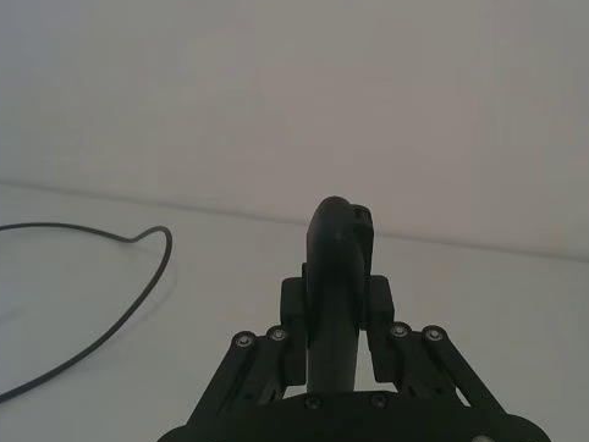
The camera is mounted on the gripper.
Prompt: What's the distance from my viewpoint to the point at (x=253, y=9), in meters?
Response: Around 0.439 meters.

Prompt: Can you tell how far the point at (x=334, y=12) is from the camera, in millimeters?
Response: Around 419 millimeters.

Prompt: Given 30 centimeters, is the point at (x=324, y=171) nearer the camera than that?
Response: No.

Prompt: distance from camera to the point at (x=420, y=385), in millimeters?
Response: Around 132 millimeters.

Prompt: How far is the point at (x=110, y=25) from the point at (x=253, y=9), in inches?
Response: Around 6.3 inches.

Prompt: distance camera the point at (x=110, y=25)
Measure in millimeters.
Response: Around 494 millimeters.

